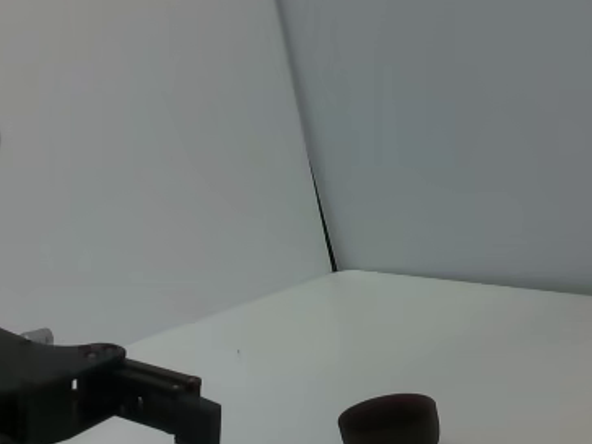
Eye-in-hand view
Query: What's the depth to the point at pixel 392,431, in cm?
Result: 48.5 cm
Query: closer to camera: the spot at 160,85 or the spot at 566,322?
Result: The spot at 566,322
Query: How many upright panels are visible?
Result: Two panels
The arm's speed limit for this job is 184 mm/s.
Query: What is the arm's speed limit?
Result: The arm's speed limit is 184 mm/s.
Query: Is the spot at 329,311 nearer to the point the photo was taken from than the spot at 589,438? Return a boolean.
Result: False
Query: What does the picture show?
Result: A dark rounded object and part of a black gripper are seen against a plain white surface with pale grey walls.
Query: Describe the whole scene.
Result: A white surface meets two plain pale grey panels at a corner, with a thin dark gap between the panels. Part of a black gripper is at the lower left. A dark brown or black rounded object is at the bottom edge, partly out of view.
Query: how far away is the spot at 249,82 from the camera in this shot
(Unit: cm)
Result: 96.4 cm
